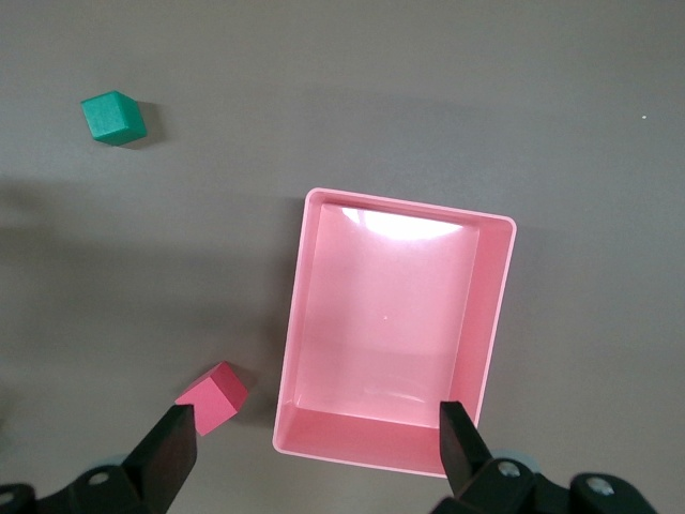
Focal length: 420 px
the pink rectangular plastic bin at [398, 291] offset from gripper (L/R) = 89 millimetres right
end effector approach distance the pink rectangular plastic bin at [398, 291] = 405 millimetres
